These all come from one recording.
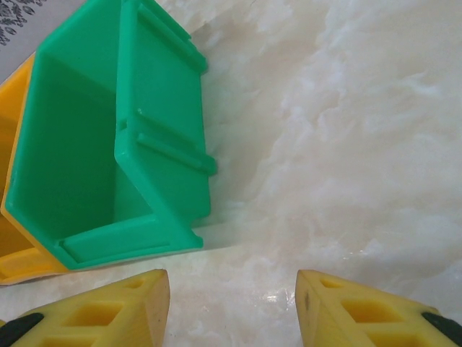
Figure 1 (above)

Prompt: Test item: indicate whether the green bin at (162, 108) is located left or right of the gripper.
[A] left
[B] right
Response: [A] left

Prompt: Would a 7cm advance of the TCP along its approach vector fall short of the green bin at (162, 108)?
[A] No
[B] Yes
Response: [B] Yes

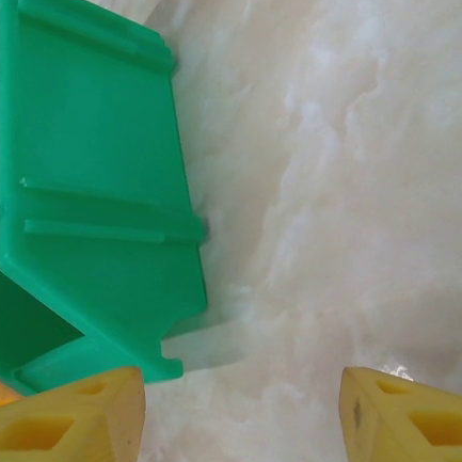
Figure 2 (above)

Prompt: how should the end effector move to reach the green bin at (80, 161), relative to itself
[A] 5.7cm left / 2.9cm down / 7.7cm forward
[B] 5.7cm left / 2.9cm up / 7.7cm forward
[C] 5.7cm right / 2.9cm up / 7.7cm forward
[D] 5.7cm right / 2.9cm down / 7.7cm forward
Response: [B] 5.7cm left / 2.9cm up / 7.7cm forward

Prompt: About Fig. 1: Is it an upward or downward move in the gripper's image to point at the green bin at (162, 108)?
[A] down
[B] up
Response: [B] up

